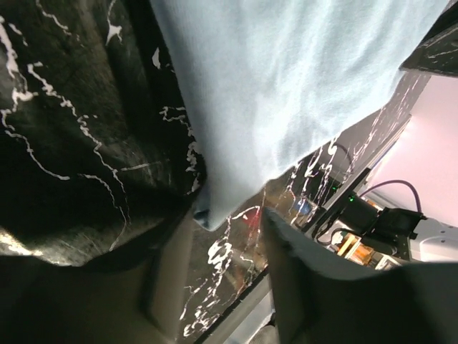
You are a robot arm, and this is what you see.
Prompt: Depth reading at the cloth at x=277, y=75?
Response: 12.4 centimeters

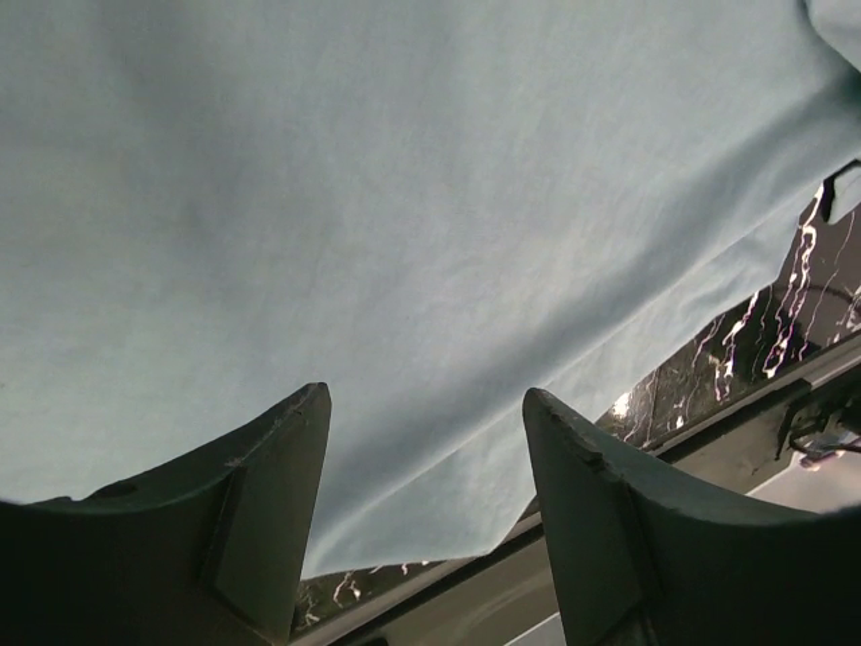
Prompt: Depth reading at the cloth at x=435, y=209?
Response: 22.6 centimeters

